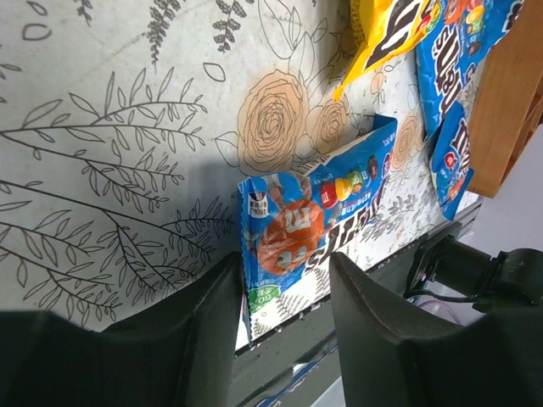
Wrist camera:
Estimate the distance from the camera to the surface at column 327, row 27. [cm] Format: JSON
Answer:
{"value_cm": 14.0}
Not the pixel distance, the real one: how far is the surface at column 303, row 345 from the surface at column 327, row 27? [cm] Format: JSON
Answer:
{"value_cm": 19.8}
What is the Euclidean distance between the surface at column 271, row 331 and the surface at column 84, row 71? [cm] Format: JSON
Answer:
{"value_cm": 16.5}
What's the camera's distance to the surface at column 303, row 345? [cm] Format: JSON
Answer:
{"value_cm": 24.9}
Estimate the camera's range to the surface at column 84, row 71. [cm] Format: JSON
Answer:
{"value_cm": 8.3}
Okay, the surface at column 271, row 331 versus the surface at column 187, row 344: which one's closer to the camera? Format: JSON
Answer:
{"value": "surface at column 187, row 344"}
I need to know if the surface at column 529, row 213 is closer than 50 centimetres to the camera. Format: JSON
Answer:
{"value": false}
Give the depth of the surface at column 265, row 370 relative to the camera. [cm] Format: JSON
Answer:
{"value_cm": 21.9}
